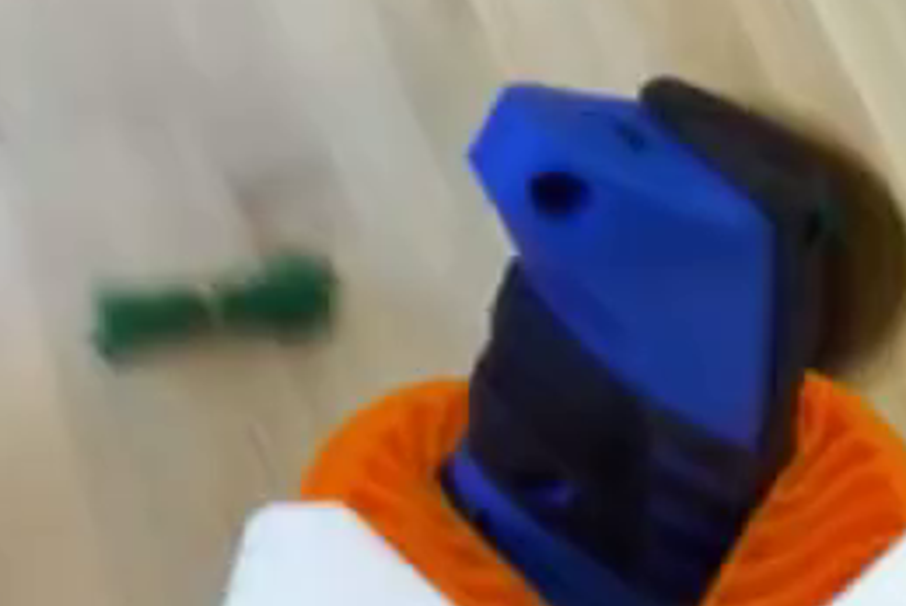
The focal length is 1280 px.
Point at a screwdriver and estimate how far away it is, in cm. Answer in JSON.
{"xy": [634, 327], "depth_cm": 15.7}
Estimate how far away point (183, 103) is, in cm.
58.2
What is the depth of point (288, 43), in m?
0.605
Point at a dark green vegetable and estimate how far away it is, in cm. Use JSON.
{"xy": [211, 310], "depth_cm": 53.6}
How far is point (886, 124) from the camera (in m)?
0.669
